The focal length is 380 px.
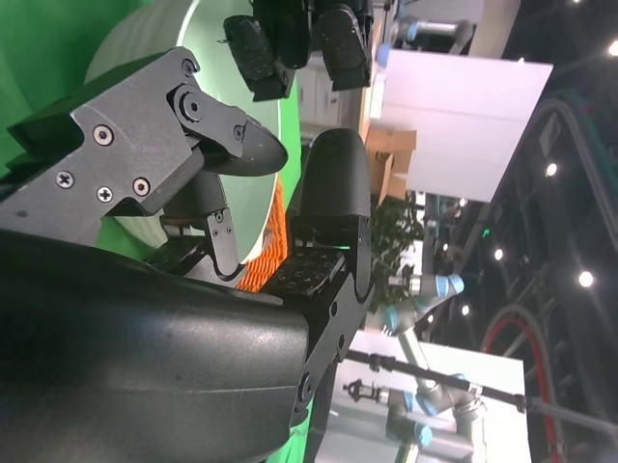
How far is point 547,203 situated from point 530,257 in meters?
0.665

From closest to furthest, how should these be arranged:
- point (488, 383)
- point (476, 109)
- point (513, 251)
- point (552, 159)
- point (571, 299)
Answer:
point (488, 383) < point (476, 109) < point (571, 299) < point (552, 159) < point (513, 251)

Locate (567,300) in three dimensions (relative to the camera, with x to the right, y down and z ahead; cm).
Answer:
(245.3, 68.0, 359.3)

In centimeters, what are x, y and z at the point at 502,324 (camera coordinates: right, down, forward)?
(245.2, 122.7, 484.1)

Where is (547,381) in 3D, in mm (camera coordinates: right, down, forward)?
(2368, 1532, 3752)

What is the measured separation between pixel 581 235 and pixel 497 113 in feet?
6.645

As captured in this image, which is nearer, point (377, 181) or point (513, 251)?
point (377, 181)

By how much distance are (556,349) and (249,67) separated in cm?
442.2

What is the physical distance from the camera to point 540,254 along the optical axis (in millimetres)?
4173

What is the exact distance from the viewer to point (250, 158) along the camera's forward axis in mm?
149

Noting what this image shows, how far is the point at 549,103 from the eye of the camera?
4.103 metres

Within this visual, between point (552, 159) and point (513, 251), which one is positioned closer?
point (552, 159)

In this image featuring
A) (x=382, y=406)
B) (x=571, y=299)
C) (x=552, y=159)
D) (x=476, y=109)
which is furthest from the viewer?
(x=552, y=159)

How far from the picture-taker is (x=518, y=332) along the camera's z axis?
445.6cm

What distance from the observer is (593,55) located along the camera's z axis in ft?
11.658

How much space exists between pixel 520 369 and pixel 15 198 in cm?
224.4

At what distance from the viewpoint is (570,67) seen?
387.0cm

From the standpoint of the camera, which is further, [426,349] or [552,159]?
[552,159]

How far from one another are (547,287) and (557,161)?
4.479 feet

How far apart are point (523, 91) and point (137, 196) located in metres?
2.492

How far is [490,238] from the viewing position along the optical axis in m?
5.052

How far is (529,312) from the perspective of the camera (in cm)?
425.4

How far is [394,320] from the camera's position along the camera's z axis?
64.45 inches
